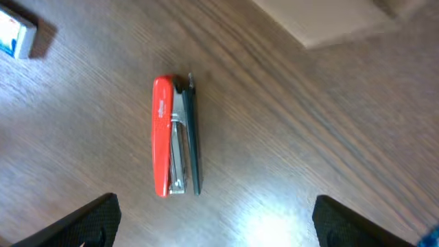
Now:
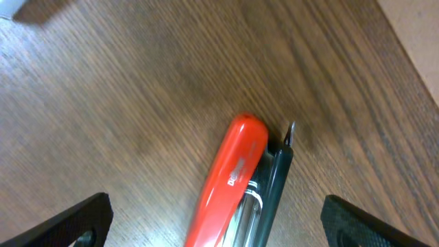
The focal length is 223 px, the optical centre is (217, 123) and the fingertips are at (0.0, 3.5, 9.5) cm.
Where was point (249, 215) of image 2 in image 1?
[181, 133]
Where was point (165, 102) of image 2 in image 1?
[121, 81]
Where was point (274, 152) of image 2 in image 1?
[180, 92]
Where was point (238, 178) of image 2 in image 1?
[163, 112]
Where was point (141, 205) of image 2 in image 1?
[129, 147]
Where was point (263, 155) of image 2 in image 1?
[174, 96]
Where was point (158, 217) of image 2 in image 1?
[141, 152]
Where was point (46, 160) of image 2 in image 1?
[71, 133]
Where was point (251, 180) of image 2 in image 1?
[172, 112]
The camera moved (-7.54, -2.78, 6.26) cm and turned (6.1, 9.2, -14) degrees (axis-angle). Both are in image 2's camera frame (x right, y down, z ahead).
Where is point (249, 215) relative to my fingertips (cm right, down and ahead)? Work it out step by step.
Same point in image 1: (181, 133)
Lens distortion: small
With the camera's turn undone = (181, 133) rotated by (-6.1, -9.2, 14) degrees = (138, 144)
Parallax in x = 138 - 249 = -111 px
Pixels from centre = 138 - 217 = -79 px
Depth = (focal length * move right - pixels from centre * move ahead) / parallax = (223 * (-7.54) - (-79) * 6.26) / (-111) = (-1681.42 - (-494.54)) / (-111) = -1186.88 / (-111) = 10.7 cm
Right of the camera = (x - centre x) * depth / focal length = (249 - 217) * 10.7 / 223 = 1.5 cm
Down from the camera = (y - centre y) * depth / focal length = (215 - 123) * 10.7 / 223 = 4.4 cm
From the fingertips = (right, down, depth) - fingertips = (1.5, 4.4, 10.7) - (0.0, 3.5, 9.5) = (1.5, 0.9, 1.2) cm
Between the fingers? maybe
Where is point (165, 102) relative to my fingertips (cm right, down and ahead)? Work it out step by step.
Same point in image 1: (121, 81)
Lens distortion: small
With the camera's turn undone = (121, 81) rotated by (-6.1, -9.2, 14) degrees = (89, 75)
Parallax in x = 89 - 165 = -76 px
Pixels from centre = 89 - 217 = -128 px
Depth = (focal length * move right - pixels from centre * move ahead) / parallax = (223 * (-7.54) - (-128) * 6.26) / (-76) = (-1681.42 - (-801.28)) / (-76) = -880.14 / (-76) = 11.6 cm
Right of the camera = (x - centre x) * depth / focal length = (165 - 217) * 11.6 / 223 = -2.7 cm
Down from the camera = (y - centre y) * depth / focal length = (102 - 123) * 11.6 / 223 = -1.1 cm
From the fingertips = (right, down, depth) - fingertips = (-2.7, -1.1, 11.6) - (0.0, 3.5, 9.5) = (-2.7, -4.6, 2.1) cm
Between the fingers? no
